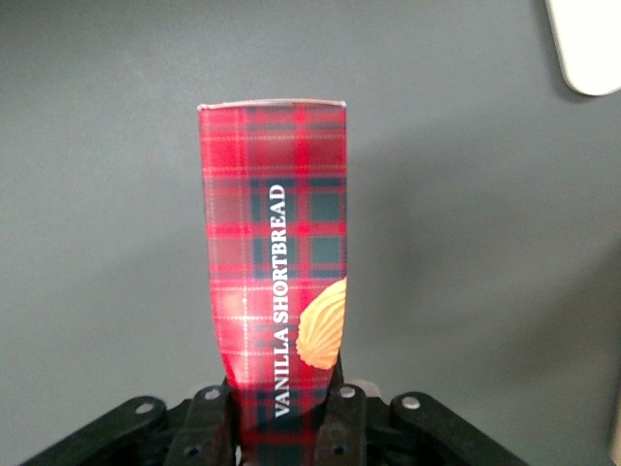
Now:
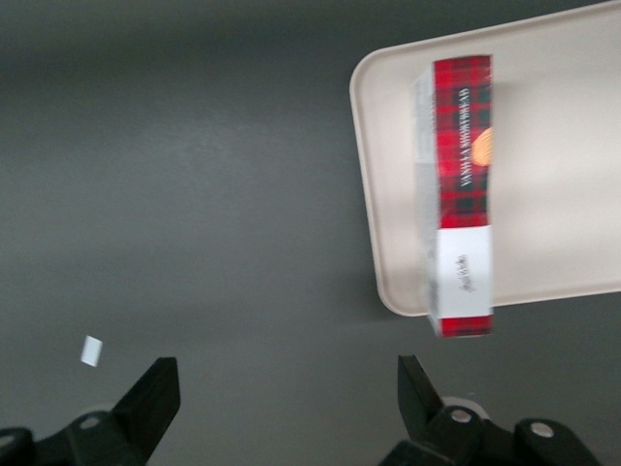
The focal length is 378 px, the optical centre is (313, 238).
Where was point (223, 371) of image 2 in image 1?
[414, 213]
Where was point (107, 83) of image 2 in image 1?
out of view
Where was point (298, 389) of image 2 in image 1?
[492, 208]
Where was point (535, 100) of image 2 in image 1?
out of view
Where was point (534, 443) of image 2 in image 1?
on the gripper
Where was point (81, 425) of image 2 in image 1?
on the gripper
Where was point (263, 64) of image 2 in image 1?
out of view
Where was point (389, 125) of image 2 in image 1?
out of view
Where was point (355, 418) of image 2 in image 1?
[552, 221]
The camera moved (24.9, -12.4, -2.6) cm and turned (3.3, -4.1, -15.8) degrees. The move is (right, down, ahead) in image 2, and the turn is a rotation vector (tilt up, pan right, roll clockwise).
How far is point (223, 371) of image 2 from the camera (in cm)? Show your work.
Same point in image 1: (414, 213)
Lens distortion: small
Without the rotation = (414, 213) rotated by (-3.3, 4.1, 15.8) degrees = (443, 267)
Shift in x = 443 − 223 = 220 px
Pixels from centre = 443 − 313 = 130 px
Depth = (focal length × move right − pixels from centre × move ahead) / shift = (378 × 24.9 − 130 × (-2.6)) / 220 = (9412.2 − (-338)) / 220 = 9750.2 / 220 = 44.3 cm
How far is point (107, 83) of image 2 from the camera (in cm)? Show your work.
Same point in image 1: out of view, so can't triangulate
Estimated depth ≈ 38.5 cm
